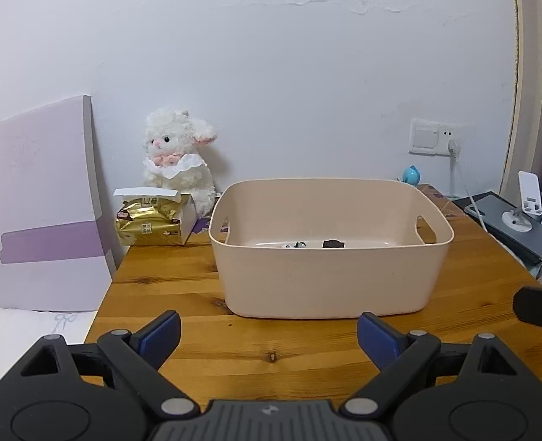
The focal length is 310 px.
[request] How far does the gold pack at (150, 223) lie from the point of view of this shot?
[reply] about 54.8 centimetres
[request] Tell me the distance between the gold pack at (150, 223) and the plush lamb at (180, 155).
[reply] about 15.5 centimetres
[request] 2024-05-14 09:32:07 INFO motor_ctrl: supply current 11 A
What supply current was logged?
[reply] 11 A
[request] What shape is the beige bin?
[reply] Rectangular with rounded corners
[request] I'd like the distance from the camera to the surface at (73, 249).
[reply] about 67.4 centimetres
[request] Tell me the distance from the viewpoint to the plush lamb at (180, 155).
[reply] about 61.4 centimetres
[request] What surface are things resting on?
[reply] They are on a brown wooden table against a pale wall.
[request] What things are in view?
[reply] Beige bin, white plush toy, gold package, wall socket, small blue object, black gripper
